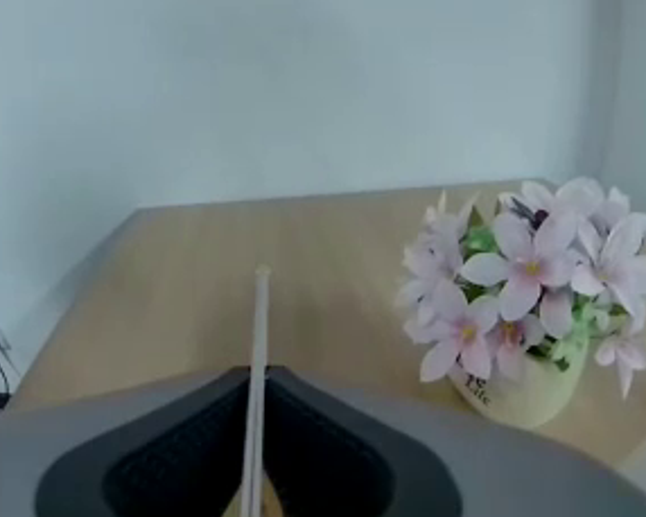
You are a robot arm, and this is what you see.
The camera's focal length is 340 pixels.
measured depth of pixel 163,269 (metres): 0.46
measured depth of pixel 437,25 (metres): 0.58
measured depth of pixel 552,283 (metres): 0.17
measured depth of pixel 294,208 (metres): 0.64
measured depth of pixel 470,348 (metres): 0.20
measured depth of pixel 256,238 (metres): 0.55
